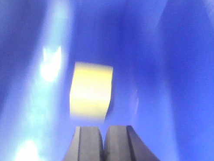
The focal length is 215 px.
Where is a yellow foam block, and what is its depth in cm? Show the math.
Position in the image: (90, 90)
Edges: (70, 88), (111, 94)
Size in pixels = √((111 - 70)² + (94 - 88)²) = 41 px
Real size ≈ 6.0 cm
Distance = focal length × real size / size in pixels = 215 × 6.0 / 41 = 31.5 cm
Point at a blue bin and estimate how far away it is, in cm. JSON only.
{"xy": [4, 94], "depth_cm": 35.5}
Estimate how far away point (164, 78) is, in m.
0.41
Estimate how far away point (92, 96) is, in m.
0.32
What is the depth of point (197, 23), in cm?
32.2
